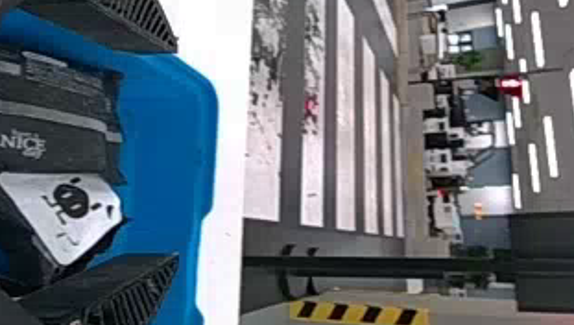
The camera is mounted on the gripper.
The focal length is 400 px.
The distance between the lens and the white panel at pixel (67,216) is 0.9 feet.
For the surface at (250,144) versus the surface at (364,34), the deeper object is the surface at (364,34).
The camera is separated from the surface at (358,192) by 13.2 feet.
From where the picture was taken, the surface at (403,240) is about 20.1 feet away.
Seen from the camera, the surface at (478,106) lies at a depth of 22.1 feet.
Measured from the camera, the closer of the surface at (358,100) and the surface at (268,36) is the surface at (268,36).
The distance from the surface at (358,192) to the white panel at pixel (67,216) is 12.7 feet.
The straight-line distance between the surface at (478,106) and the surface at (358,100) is 11.8 feet.
